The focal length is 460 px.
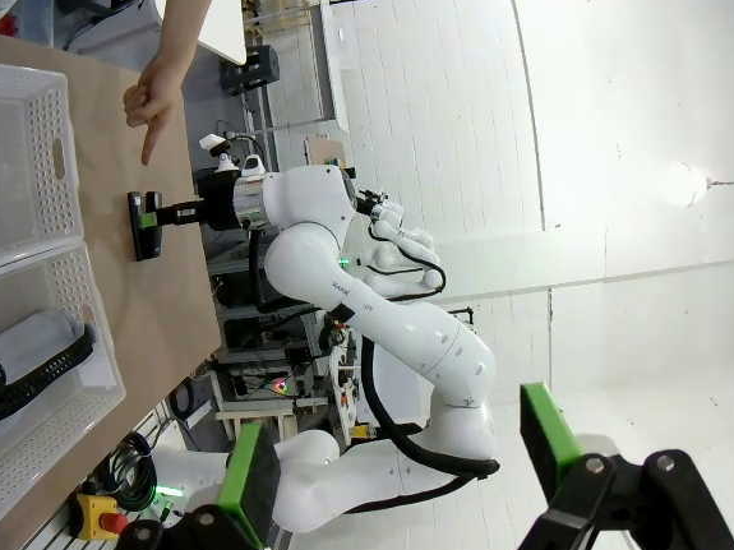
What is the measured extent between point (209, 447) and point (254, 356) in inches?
24.56

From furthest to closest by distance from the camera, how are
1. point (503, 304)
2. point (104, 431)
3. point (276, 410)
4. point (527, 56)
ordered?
point (503, 304) → point (527, 56) → point (276, 410) → point (104, 431)

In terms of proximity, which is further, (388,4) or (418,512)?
(388,4)

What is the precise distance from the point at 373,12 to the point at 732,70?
3291mm

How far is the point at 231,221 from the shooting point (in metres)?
0.692

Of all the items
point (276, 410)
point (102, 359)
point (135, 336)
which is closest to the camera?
point (102, 359)

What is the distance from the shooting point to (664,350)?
144.42 inches

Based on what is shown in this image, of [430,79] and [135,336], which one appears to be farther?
[430,79]

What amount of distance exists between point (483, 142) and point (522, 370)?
2.047 metres

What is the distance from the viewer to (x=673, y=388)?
136.31 inches

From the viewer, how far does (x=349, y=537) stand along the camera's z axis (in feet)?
8.872

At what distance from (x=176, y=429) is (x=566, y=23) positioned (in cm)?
391.8

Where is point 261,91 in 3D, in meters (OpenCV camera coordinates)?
(-0.898, -1.542, 3.630)

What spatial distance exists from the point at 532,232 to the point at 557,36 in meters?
1.694

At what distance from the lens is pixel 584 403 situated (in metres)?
3.738

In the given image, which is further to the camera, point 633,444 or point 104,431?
point 633,444

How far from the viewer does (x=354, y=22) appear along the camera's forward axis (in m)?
3.526

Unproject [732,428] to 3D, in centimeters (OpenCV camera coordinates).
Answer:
(279.4, 117.6, 262.8)

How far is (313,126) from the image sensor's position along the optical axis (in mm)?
3727

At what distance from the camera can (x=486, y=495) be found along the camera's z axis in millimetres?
2849

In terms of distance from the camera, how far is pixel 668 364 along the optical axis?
3.687 m

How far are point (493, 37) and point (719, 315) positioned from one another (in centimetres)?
327.4

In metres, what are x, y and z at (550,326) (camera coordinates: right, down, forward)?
(1.613, 0.448, 3.846)
